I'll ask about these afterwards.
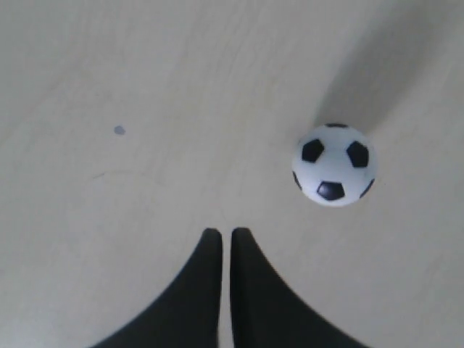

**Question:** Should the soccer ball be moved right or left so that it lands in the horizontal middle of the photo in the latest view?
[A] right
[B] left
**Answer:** [B]

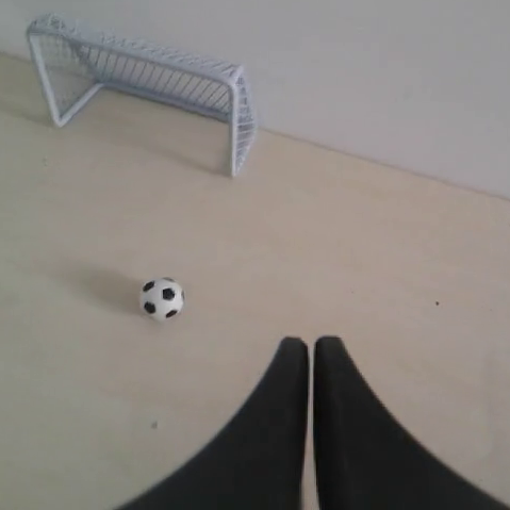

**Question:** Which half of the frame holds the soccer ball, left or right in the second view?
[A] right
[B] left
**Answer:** [B]

